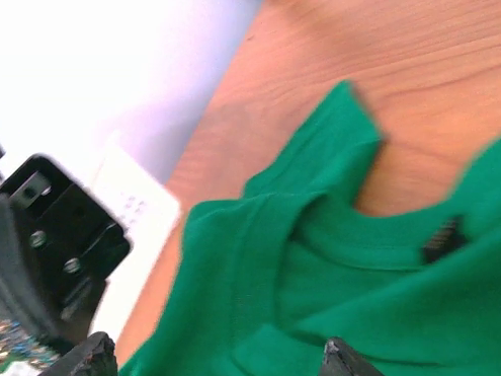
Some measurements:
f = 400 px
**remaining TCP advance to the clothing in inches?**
3.3 inches

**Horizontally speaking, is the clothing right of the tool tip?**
yes

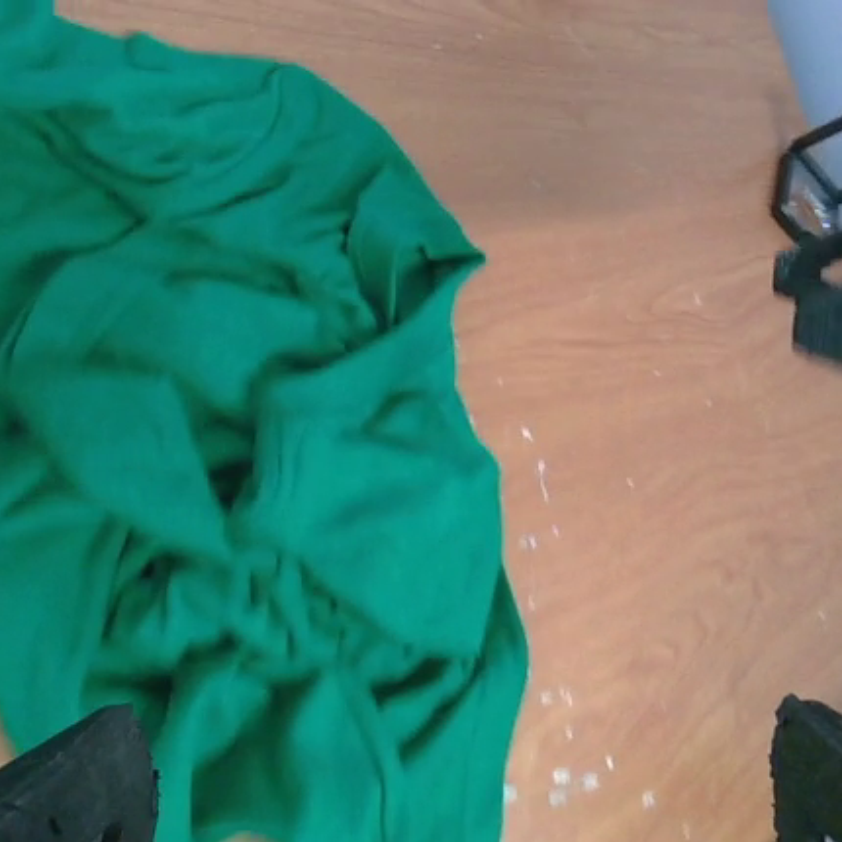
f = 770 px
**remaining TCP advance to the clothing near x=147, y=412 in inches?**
5.7 inches

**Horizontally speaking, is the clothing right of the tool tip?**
no

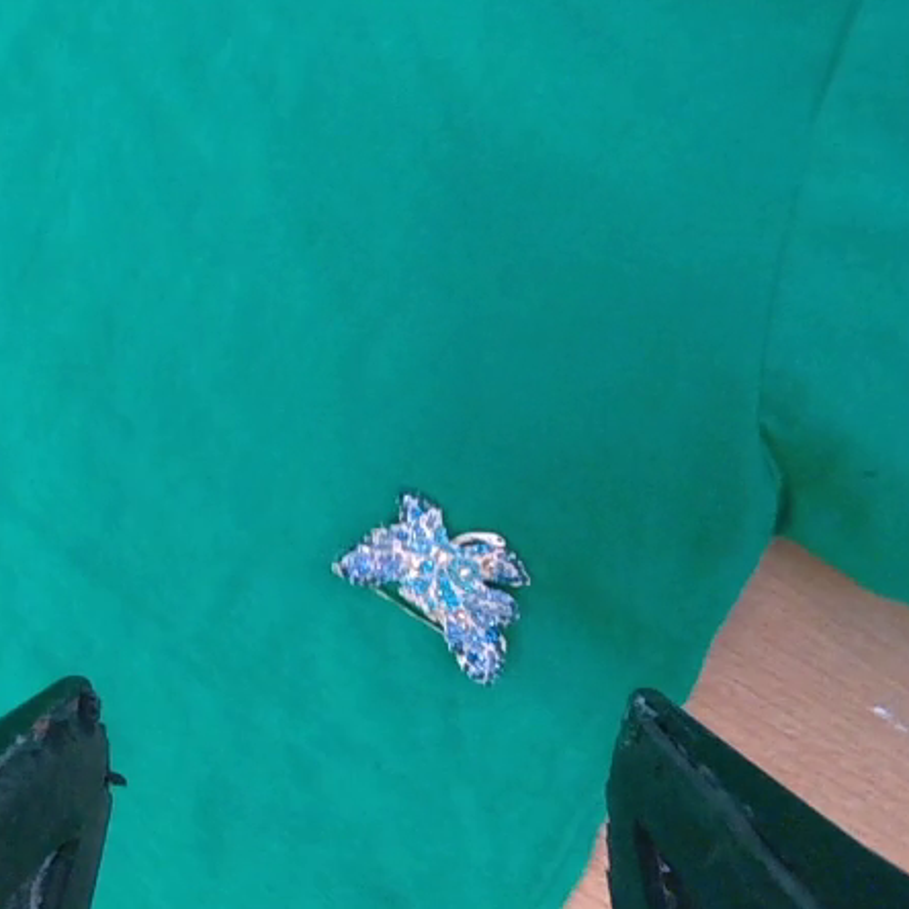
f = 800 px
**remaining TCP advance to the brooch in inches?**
2.6 inches

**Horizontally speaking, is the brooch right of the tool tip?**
yes

